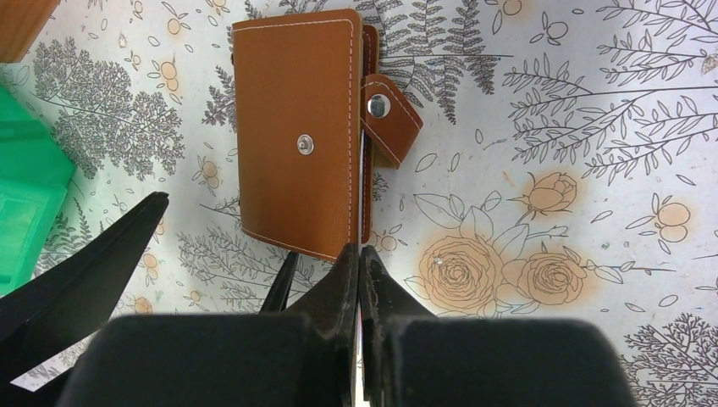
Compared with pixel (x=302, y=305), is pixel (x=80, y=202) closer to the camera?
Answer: Nope.
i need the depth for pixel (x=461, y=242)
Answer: Close to 17.6 centimetres.
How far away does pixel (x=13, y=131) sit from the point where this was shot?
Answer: About 23.6 centimetres from the camera.
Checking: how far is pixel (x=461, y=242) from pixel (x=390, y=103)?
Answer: It comes to 7.4 centimetres.
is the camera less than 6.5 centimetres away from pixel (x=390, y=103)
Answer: Nope.
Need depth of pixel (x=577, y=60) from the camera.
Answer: Approximately 14.0 centimetres.
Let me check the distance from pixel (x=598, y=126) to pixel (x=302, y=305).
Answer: My estimate is 13.4 centimetres.
